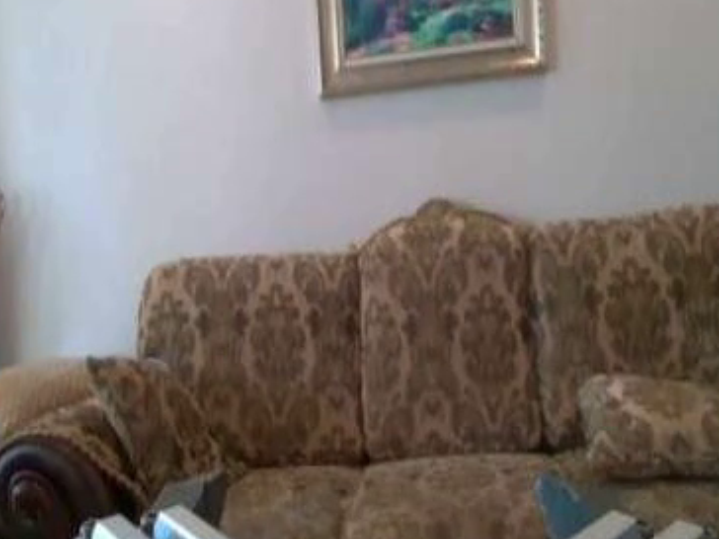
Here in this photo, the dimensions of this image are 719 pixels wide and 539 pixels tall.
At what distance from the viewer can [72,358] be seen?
2.172m

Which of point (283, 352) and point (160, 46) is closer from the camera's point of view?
point (283, 352)

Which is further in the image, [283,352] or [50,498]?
[283,352]

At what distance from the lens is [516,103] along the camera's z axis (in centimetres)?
224.4

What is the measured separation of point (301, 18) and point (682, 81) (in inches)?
52.07

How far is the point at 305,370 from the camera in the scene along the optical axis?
77.92 inches

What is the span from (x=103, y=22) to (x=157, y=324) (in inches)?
37.22

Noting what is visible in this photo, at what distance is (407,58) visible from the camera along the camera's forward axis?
227.8 centimetres

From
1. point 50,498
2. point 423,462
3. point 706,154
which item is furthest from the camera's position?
point 706,154

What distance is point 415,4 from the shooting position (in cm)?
226.0

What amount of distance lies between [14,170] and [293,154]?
3.596ft

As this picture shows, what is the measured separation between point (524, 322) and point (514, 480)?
1.549 feet

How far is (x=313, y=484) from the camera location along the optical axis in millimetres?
1708

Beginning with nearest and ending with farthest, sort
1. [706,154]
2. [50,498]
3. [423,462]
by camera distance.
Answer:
[50,498]
[423,462]
[706,154]

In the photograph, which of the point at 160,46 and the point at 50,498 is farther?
the point at 160,46

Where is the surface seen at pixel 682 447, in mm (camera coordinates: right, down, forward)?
(727, 300, 1444)

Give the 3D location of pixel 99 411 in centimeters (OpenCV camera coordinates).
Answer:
(-68.2, 28.0, 165.4)

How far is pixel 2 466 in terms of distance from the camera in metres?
1.471

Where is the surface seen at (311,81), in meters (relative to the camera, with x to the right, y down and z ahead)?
(-0.175, -0.508, 2.311)

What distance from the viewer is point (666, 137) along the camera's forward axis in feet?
7.173

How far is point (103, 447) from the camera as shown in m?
1.538

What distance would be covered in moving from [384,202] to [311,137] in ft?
1.048

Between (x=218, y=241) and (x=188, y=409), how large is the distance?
0.699 meters
